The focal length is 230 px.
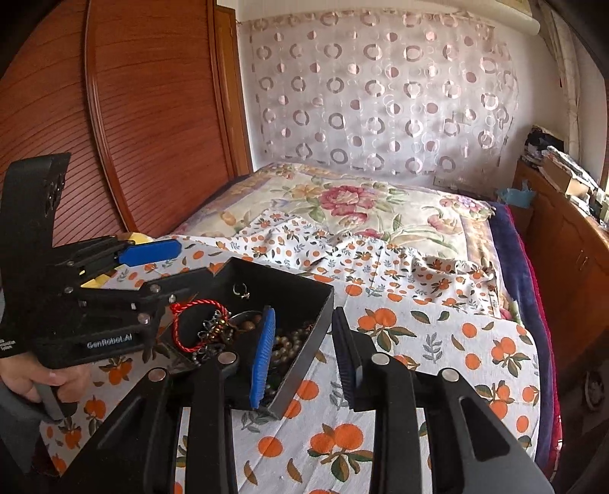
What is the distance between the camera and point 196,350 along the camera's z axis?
0.210 m

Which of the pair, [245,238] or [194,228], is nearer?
[245,238]

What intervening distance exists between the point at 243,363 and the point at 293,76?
216.5 cm

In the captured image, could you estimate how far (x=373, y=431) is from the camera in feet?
0.509

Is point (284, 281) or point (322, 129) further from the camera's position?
point (322, 129)

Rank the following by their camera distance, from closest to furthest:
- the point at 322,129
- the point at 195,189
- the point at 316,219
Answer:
the point at 316,219
the point at 195,189
the point at 322,129

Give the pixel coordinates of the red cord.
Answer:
(183, 327)

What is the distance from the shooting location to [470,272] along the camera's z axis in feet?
1.885

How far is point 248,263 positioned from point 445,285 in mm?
522

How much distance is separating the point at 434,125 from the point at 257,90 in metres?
1.569

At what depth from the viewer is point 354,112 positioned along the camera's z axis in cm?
161.0

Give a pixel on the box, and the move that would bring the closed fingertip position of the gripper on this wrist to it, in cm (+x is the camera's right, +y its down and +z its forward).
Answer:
(305, 300), offset (0.1, 0.9, 10.7)

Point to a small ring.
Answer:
(242, 291)

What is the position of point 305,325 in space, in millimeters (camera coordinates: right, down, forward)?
(2, 73, 241)

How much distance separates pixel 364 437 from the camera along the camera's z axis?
0.498ft

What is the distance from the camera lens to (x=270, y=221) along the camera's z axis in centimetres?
93.7

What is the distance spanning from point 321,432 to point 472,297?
1.690 feet

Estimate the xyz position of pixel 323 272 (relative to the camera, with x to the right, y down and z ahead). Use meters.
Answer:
(0.060, 0.046, 0.683)

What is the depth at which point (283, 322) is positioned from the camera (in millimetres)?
250

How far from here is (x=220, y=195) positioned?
1153 mm
